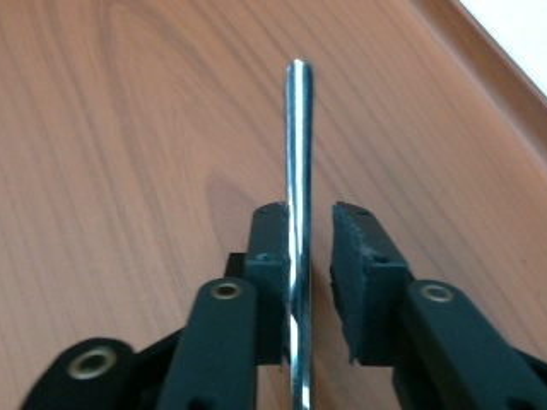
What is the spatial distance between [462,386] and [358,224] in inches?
1.65

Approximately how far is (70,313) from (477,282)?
13.3 cm

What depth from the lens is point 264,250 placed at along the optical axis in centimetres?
7.5

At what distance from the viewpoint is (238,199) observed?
0.13 m

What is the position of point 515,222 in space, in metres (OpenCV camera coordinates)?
(0.084, 0.006, 0.128)

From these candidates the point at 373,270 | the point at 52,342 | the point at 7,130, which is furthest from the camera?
the point at 7,130

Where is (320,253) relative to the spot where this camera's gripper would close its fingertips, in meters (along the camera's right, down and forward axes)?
(0.007, 0.010, 0.012)

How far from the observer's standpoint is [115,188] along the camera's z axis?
133mm

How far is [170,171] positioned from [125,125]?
27 mm

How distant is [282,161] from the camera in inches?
5.36

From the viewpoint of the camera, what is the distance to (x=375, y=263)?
0.07m

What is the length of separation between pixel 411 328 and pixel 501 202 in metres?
0.09

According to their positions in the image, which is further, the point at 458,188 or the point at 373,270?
the point at 458,188

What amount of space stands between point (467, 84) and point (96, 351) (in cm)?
15.4

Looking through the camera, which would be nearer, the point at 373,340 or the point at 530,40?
the point at 373,340

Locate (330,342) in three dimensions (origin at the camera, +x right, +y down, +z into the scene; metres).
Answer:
(0.018, 0.043, 0.116)

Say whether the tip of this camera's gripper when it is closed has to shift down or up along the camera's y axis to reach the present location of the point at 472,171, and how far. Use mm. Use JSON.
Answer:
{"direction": "up", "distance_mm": 19}

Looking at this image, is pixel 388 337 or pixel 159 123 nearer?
pixel 388 337

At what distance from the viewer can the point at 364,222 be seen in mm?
86

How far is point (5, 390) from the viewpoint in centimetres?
11.2

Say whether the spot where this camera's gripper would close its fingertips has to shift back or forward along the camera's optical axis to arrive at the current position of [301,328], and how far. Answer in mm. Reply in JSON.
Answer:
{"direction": "back", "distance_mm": 29}

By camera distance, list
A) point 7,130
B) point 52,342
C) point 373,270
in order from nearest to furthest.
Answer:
point 373,270 → point 52,342 → point 7,130

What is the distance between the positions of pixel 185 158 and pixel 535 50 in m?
0.15

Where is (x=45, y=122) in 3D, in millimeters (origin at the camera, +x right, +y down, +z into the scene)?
(-88, -32, 142)

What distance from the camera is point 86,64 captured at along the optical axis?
0.15 meters

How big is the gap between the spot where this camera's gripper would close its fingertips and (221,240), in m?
0.03

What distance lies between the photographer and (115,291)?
0.399 ft
